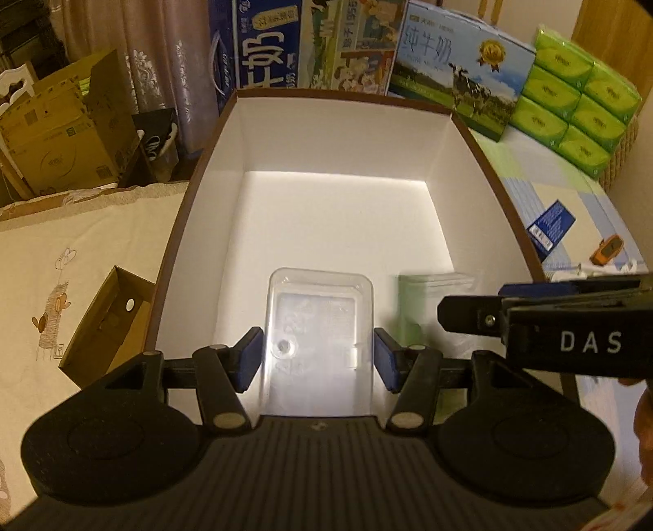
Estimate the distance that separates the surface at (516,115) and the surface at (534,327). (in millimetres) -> 648mm.
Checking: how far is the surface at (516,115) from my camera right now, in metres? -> 0.505m.
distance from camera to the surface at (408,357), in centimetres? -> 10.5cm.
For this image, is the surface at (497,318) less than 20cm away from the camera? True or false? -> True.
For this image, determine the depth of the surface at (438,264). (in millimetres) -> 311mm.
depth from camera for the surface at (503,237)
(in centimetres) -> 21.8cm.
